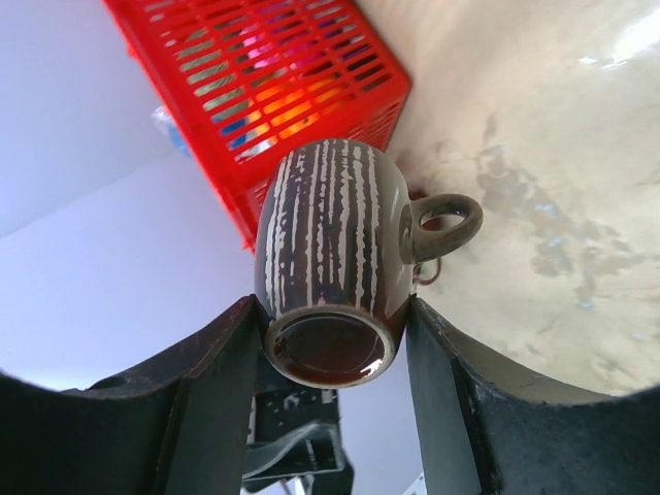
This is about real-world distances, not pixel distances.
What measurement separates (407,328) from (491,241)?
1.237 ft

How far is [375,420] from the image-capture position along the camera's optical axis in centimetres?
91.5

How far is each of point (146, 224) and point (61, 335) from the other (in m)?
0.292

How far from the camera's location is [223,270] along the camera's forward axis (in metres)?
0.903

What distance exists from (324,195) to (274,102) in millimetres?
304

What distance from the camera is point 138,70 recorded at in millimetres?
614

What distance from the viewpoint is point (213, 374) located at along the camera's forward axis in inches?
3.29

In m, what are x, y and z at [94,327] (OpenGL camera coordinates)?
(-0.521, -0.157, -0.858)

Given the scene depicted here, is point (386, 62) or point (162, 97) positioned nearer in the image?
point (162, 97)

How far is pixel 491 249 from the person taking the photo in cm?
48.4

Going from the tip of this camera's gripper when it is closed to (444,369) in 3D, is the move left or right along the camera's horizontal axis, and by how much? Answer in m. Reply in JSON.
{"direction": "right", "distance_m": 0.025}

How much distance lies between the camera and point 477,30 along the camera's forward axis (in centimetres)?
32.2

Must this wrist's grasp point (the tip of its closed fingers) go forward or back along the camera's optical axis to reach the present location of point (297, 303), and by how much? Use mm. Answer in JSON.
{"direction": "back", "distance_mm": 35}

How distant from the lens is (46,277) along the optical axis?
33.60 inches

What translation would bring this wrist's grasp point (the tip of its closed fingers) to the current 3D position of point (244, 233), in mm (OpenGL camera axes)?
(-101, 40, -297)

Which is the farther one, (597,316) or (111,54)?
(111,54)

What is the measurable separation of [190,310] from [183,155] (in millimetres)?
351

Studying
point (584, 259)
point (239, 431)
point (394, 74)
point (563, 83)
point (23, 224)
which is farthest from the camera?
point (23, 224)

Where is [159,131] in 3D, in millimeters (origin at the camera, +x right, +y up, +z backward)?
(-356, 244, -803)

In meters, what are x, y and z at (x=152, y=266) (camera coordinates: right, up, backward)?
(-0.408, -0.028, -0.885)

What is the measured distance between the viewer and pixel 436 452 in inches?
3.82

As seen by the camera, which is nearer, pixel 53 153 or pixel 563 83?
pixel 563 83

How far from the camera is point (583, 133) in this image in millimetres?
286

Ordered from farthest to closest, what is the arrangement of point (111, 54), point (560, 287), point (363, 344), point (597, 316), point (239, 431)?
1. point (111, 54)
2. point (560, 287)
3. point (597, 316)
4. point (363, 344)
5. point (239, 431)

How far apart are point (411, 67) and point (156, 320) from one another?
2.412 feet

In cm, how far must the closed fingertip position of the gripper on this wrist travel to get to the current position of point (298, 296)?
3.7

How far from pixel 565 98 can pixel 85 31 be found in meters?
0.552
